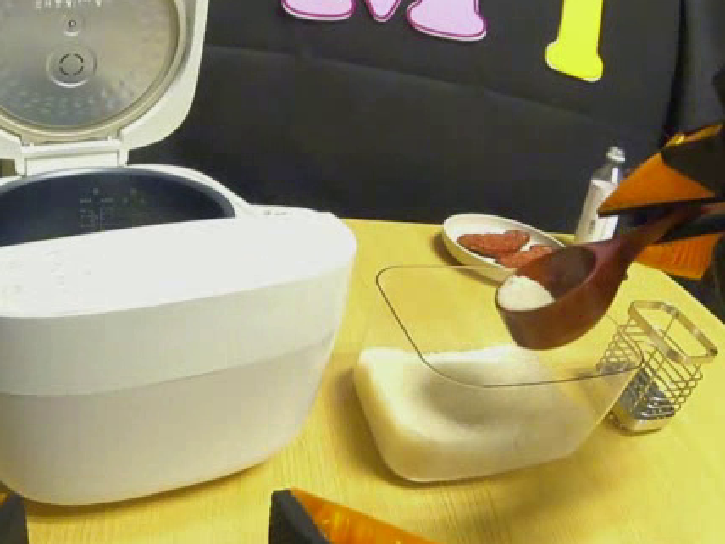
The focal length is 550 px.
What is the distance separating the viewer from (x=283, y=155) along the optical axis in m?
0.82

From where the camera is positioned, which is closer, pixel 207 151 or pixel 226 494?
pixel 226 494

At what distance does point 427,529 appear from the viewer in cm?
33.4

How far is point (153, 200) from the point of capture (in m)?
0.44

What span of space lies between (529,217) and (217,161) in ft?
1.94

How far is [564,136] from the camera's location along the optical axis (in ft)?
3.12

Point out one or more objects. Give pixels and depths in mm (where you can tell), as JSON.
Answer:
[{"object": "rice cooker", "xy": [141, 358], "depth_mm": 215}, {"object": "wooden spoon", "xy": [564, 290]}, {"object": "small bottle", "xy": [598, 188]}, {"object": "wire chopstick holder", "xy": [656, 363]}]

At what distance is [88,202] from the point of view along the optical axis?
0.43 m

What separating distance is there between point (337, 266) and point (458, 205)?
72.5 cm

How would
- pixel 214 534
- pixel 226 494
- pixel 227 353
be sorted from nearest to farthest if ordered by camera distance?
pixel 227 353, pixel 214 534, pixel 226 494

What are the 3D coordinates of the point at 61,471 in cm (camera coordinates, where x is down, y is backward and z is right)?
(12.4, -23.5, -14.8)

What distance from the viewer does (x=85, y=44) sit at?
1.218ft

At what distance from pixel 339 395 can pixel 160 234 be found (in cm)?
26.4

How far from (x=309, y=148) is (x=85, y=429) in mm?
684

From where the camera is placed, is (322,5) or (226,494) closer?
(226,494)

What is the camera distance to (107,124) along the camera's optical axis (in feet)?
1.39

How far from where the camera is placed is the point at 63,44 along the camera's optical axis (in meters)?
0.36

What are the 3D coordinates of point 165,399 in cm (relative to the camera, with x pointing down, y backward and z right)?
(6.9, -23.7, -9.0)
